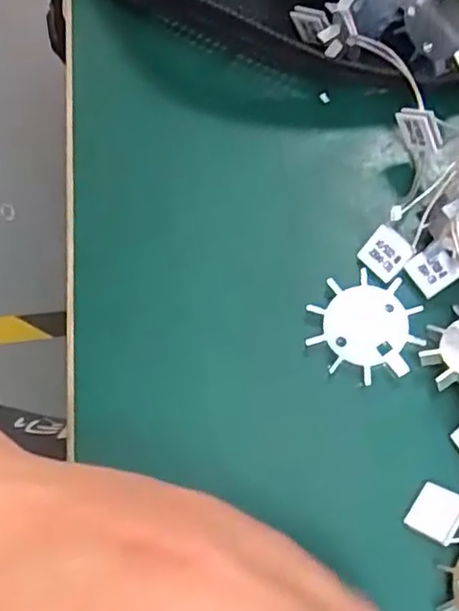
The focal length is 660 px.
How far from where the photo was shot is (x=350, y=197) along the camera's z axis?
0.28 metres

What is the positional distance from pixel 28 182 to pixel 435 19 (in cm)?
31.8

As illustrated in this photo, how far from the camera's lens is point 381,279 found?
0.23m

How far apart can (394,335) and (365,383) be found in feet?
0.06

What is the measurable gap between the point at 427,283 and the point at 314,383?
0.05m

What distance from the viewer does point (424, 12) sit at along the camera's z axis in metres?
0.25

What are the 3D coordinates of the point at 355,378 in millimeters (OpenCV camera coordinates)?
(43, 25, 226)

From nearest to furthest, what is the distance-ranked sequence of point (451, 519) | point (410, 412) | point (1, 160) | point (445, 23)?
point (451, 519)
point (410, 412)
point (445, 23)
point (1, 160)

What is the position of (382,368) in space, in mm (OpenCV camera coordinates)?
(53, 22, 224)

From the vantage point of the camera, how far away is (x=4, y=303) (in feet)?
1.83

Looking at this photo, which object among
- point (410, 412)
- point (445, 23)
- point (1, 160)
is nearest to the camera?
point (410, 412)

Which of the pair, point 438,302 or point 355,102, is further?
point 355,102

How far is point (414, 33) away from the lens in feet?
0.84

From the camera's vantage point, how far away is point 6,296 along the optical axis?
55.4cm

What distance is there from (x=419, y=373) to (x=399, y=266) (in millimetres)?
39

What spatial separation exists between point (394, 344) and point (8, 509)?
13.1 centimetres

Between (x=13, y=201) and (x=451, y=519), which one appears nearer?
(x=451, y=519)

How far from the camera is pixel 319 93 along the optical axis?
0.27m

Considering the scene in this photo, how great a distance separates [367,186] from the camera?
0.28 meters

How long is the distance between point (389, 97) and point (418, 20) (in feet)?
0.10

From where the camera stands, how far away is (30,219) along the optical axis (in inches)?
19.93

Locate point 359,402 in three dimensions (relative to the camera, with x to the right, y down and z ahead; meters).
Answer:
(0.045, 0.033, 0.225)
